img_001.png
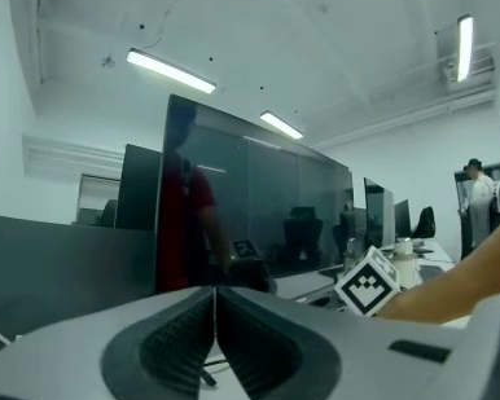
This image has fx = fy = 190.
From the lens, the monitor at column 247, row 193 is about 1.2 ft away.
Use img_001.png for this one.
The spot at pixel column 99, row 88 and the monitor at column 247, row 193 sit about 12.5 ft from each other.
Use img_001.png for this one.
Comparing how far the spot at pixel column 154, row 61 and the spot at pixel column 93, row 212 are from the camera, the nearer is the spot at pixel column 154, row 61.
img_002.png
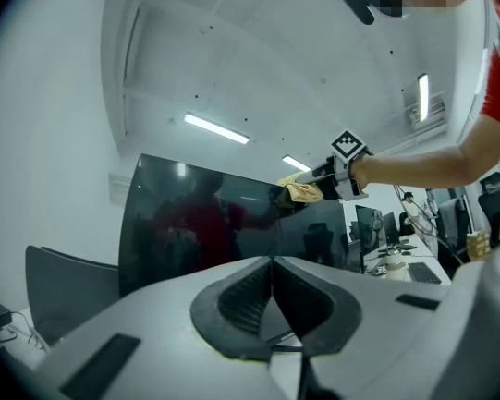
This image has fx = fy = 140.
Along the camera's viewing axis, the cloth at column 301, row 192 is 1.1 ft out.
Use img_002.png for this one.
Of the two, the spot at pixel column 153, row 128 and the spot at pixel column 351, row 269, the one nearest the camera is the spot at pixel column 351, row 269.
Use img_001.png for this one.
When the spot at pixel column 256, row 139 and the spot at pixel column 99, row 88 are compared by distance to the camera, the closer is the spot at pixel column 256, row 139.
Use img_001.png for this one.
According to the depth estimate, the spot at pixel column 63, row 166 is 7.0 ft from the camera.
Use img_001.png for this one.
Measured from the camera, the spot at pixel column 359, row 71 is 9.3 ft away.
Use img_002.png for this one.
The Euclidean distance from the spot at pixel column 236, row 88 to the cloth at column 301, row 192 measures 8.5 ft.
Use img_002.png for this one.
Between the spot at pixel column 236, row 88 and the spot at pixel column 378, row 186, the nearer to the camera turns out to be the spot at pixel column 236, row 88.
